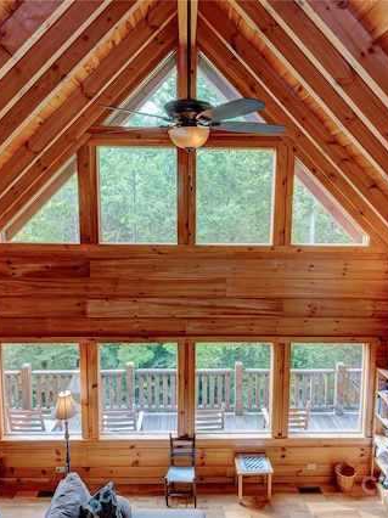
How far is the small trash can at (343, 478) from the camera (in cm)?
505.9
